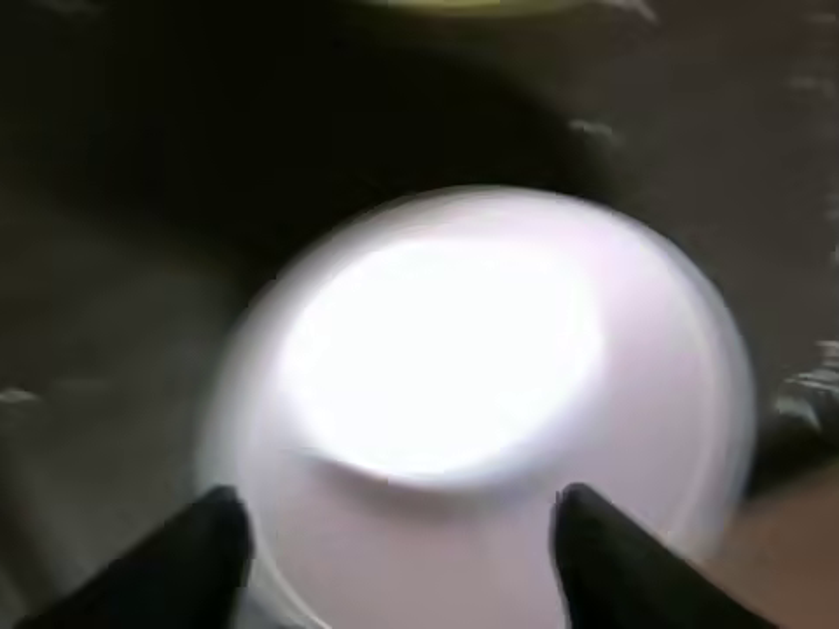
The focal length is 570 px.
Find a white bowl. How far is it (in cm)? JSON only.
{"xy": [439, 350], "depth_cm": 16.1}
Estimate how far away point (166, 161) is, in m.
0.15
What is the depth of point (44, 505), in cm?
16.6
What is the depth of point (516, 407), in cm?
16.6
